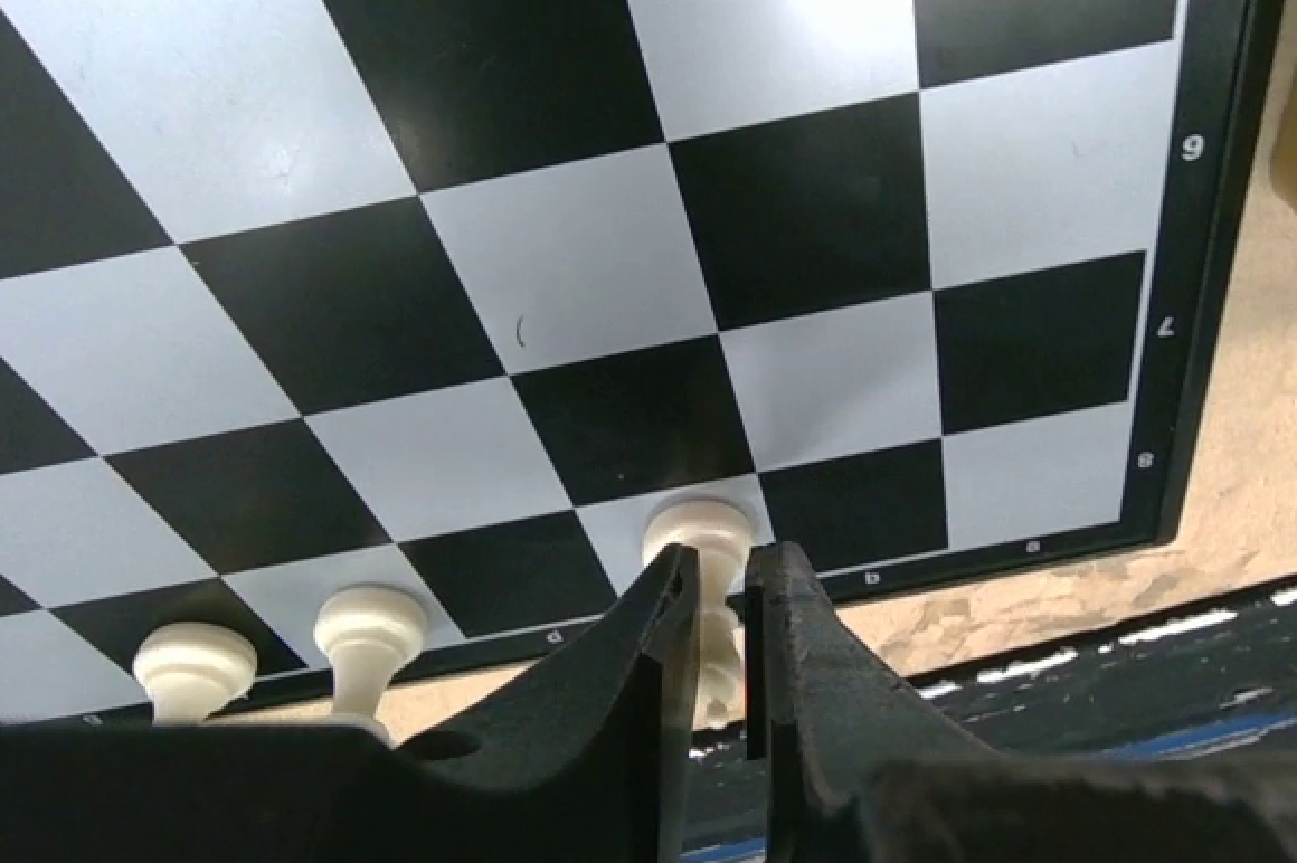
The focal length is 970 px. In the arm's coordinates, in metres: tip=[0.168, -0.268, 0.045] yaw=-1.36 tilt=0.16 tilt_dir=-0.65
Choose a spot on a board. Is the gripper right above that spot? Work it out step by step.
Board: pixel (1184, 235)
Where the gripper would land: (728, 477)
Error right in the picture ≈ 0.067 m
Error up in the picture ≈ 0.044 m
Picture right, in the arm's axes = (cos(yaw), sin(yaw)) = (cos(-1.36), sin(-1.36)) = (0.209, -0.978)
Picture up, in the arm's axes = (-sin(yaw), cos(yaw)) = (0.978, 0.209)
Move = error right × picture right + error up × picture up = 0.067 × (0.209, -0.978) + 0.044 × (0.978, 0.209) = (0.057, -0.056) m
Target = tip + move = (0.168, -0.268) + (0.057, -0.056) = (0.225, -0.324) m
Length of the move = √(0.057² + (-0.056)²) = 0.080 m
Lined up (within 0.02 m)? 0.080 ≥ 0.02, so no
